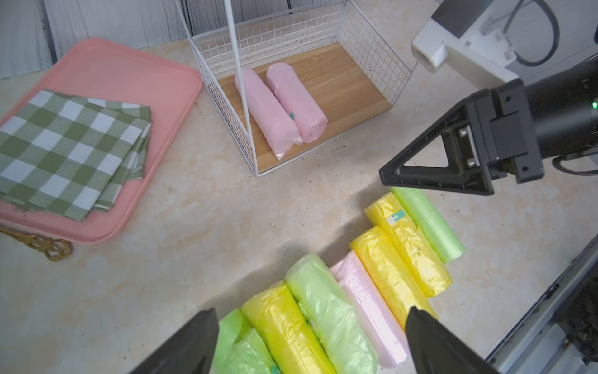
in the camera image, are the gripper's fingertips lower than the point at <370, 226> Yes.
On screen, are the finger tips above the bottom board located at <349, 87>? No.
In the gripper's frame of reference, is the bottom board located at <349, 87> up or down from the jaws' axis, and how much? Up by 8.4 centimetres.
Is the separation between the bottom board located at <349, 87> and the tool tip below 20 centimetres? No.
